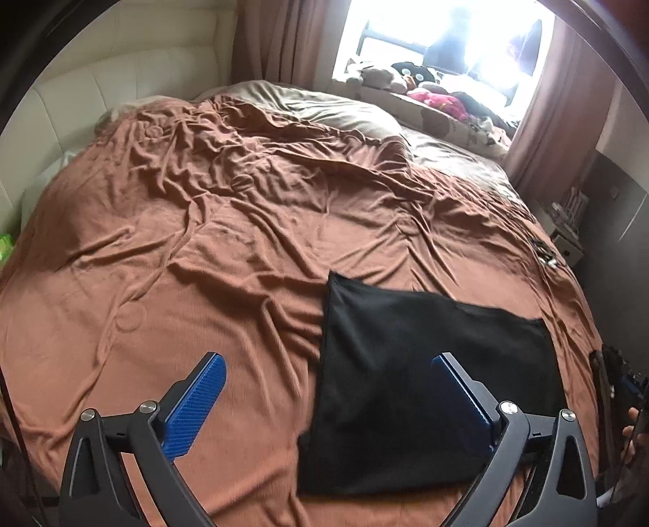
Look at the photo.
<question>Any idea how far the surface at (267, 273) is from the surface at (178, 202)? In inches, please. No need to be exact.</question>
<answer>11 inches</answer>
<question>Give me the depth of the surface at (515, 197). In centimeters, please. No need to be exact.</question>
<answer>90 centimeters</answer>
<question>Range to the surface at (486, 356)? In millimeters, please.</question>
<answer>321 millimeters</answer>
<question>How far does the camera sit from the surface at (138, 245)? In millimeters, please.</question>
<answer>333 millimeters</answer>
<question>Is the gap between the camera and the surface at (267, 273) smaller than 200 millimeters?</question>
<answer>No</answer>
